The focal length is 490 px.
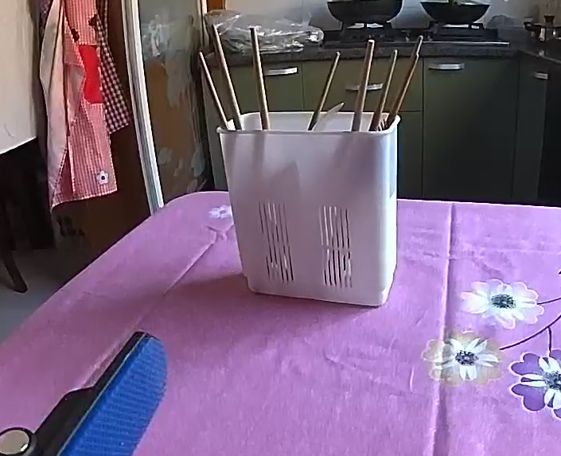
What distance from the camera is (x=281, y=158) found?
383 millimetres

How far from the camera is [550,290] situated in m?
0.399

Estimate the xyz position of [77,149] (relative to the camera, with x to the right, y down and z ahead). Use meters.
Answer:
(-0.588, -0.215, 1.311)

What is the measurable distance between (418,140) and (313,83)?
1.583ft

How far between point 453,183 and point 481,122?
287 mm

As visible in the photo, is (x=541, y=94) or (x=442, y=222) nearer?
(x=442, y=222)

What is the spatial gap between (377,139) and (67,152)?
3.890 feet

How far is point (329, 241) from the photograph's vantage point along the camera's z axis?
40.3 centimetres

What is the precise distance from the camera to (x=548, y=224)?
0.513 meters

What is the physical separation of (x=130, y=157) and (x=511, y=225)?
1.158 metres

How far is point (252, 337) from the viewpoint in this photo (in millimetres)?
402

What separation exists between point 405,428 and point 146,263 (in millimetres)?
348

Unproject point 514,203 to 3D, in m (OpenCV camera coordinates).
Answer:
(0.981, -0.099, 1.901)

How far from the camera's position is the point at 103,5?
4.117 ft

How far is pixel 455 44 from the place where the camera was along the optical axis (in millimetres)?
1736

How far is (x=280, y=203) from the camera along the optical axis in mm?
403

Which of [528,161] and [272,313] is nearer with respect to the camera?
[272,313]

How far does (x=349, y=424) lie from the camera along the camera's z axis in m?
0.304

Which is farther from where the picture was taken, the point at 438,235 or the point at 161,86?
the point at 161,86

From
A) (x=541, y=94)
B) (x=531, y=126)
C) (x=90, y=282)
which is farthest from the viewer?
(x=531, y=126)

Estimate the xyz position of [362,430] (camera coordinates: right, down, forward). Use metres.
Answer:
(0.049, 0.132, 0.297)

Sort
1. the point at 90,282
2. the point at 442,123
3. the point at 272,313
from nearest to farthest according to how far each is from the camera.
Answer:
the point at 272,313
the point at 90,282
the point at 442,123

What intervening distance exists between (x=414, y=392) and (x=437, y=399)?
0.058ft
